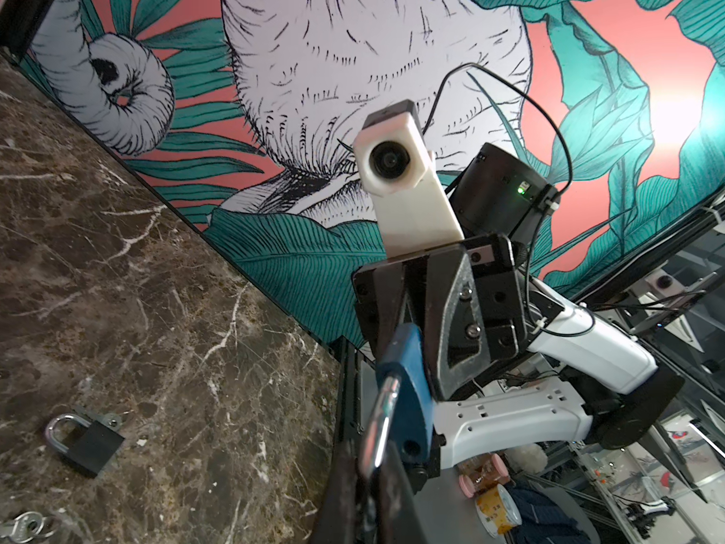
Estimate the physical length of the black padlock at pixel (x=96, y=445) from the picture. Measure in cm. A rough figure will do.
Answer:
5 cm.
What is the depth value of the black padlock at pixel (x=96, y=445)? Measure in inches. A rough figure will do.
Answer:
10 in.
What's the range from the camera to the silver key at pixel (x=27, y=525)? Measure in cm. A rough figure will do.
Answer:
21 cm.
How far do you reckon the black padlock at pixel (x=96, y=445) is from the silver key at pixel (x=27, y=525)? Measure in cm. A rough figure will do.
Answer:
5 cm.
